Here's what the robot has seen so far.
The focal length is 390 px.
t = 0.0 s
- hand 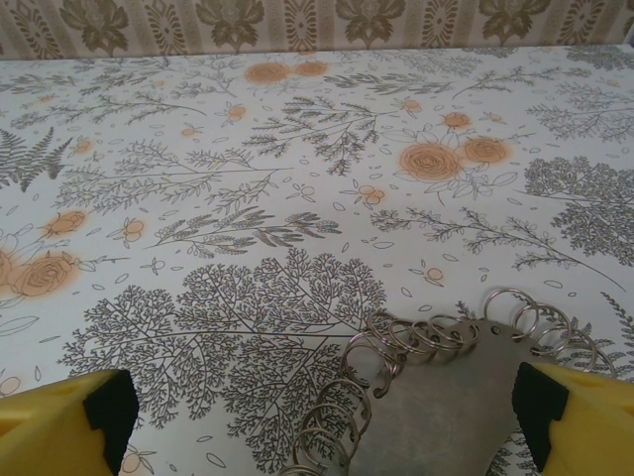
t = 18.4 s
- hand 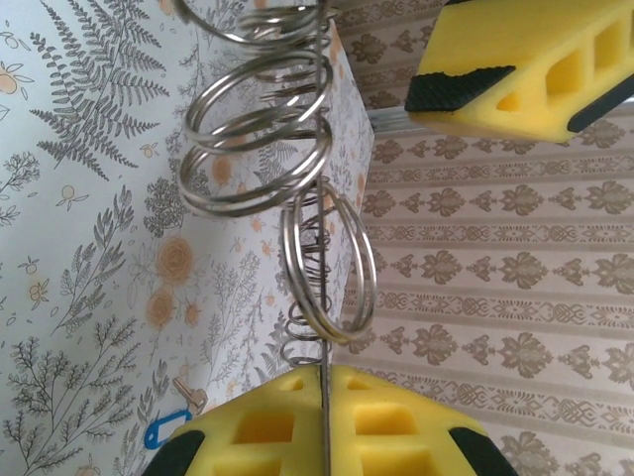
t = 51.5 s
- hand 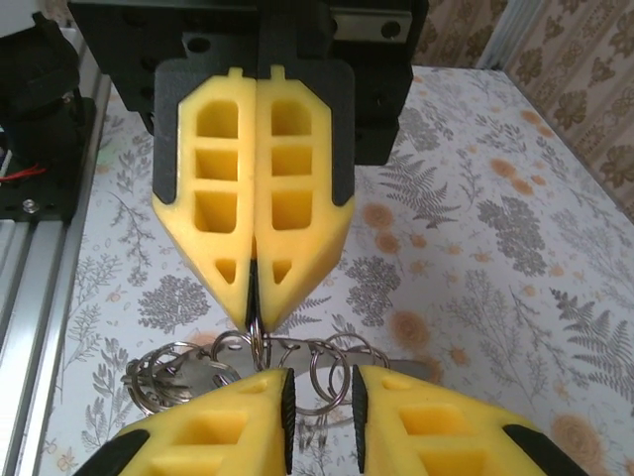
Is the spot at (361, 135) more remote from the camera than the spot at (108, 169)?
nope

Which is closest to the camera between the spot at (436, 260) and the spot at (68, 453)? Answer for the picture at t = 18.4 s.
the spot at (68, 453)

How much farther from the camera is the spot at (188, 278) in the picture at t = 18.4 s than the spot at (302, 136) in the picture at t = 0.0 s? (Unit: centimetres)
6.1 cm

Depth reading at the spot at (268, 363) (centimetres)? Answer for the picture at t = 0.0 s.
approximately 17.4 cm

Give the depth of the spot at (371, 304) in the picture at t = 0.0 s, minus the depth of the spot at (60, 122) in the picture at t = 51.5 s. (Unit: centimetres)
-20.4 cm

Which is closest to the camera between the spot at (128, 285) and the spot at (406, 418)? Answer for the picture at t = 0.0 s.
the spot at (406, 418)

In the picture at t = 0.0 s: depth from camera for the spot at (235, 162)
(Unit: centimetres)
approximately 26.8 cm

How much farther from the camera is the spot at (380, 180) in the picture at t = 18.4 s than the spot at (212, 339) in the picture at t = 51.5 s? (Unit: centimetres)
50.7 cm

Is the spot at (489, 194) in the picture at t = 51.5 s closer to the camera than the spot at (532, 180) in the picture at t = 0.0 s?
nope

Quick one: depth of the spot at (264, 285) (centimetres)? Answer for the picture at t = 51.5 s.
approximately 9.5 cm

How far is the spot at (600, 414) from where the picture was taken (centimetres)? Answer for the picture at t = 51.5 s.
approximately 36.3 cm

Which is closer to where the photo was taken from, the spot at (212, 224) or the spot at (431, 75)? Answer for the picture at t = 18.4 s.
the spot at (431, 75)

